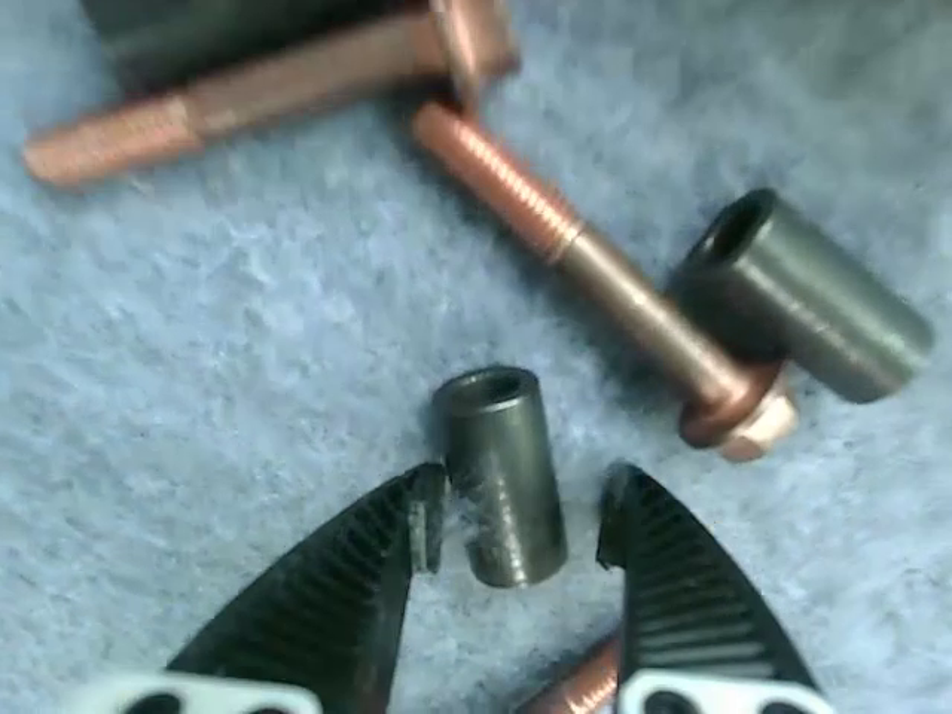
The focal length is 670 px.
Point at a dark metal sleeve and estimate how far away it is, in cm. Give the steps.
Position in the image: (491, 412)
Opposite edges: (481, 370), (525, 585)
Size in the image = √((525 - 481)² + (585 - 370)²) = 219 px
Real size ≈ 3.6 cm
Distance = focal length × real size / size in the image = 670 × 3.6 / 219 = 11.0 cm
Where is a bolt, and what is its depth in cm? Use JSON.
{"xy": [457, 37], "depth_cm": 8.5}
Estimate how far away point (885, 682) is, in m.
0.14
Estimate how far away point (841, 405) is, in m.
0.12
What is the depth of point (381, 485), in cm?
11.9
